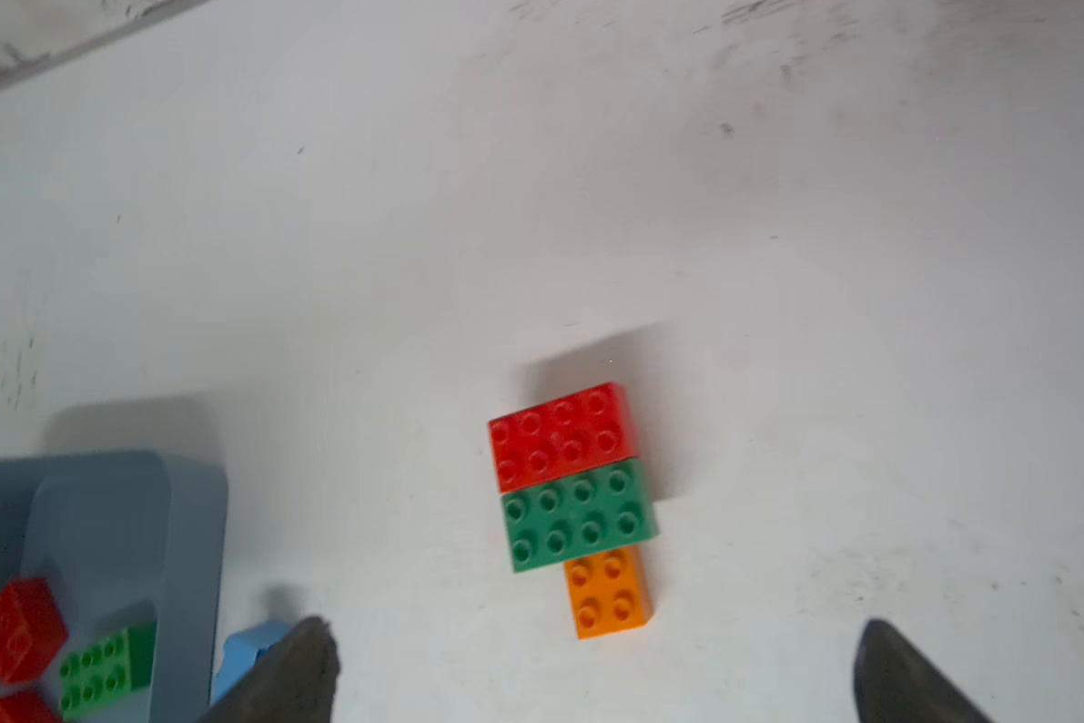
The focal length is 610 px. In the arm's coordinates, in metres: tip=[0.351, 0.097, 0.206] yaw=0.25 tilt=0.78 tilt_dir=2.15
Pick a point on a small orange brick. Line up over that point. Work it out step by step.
Small orange brick: pixel (610, 592)
Where the gripper would land: (714, 541)
Error right in the image ≈ -0.044 m
Error up in the image ≈ -0.020 m
Image right, in the arm's axes = (cos(yaw), sin(yaw)) = (cos(0.25), sin(0.25)) = (0.969, 0.247)
Image up, in the arm's axes = (-sin(yaw), cos(yaw)) = (-0.247, 0.969)
Move = error right × image right + error up × image up = -0.044 × (0.969, 0.247) + (-0.020) × (-0.247, 0.969) = (-0.038, -0.030) m
Target = tip + move = (0.351, 0.097) + (-0.038, -0.030) = (0.313, 0.067) m
Distance to move = √((-0.038)² + (-0.030)²) = 0.048 m
Lined up before moving (within 0.02 m)? 0.048 ≥ 0.02, so no
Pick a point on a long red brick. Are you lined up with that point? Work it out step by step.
Long red brick: pixel (562, 437)
Where the gripper would land: (714, 541)
Error right in the image ≈ -0.059 m
Error up in the image ≈ 0.042 m
Image right, in the arm's axes = (cos(yaw), sin(yaw)) = (cos(0.25), sin(0.25)) = (0.969, 0.247)
Image up, in the arm's axes = (-sin(yaw), cos(yaw)) = (-0.247, 0.969)
Move = error right × image right + error up × image up = -0.059 × (0.969, 0.247) + 0.042 × (-0.247, 0.969) = (-0.068, 0.026) m
Target = tip + move = (0.351, 0.097) + (-0.068, 0.026) = (0.283, 0.123) m
Distance to move = √((-0.068)² + 0.026²) = 0.073 m
Lined up (within 0.02 m)? 0.073 ≥ 0.02, so no
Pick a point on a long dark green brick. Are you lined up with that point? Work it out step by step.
Long dark green brick: pixel (581, 514)
Where the gripper would land: (714, 541)
Error right in the image ≈ -0.051 m
Error up in the image ≈ 0.011 m
Image right, in the arm's axes = (cos(yaw), sin(yaw)) = (cos(0.25), sin(0.25)) = (0.969, 0.247)
Image up, in the arm's axes = (-sin(yaw), cos(yaw)) = (-0.247, 0.969)
Move = error right × image right + error up × image up = -0.051 × (0.969, 0.247) + 0.011 × (-0.247, 0.969) = (-0.052, -0.002) m
Target = tip + move = (0.351, 0.097) + (-0.052, -0.002) = (0.299, 0.095) m
Distance to move = √((-0.052)² + (-0.002)²) = 0.052 m
Lined up (within 0.02 m)? 0.052 ≥ 0.02, so no
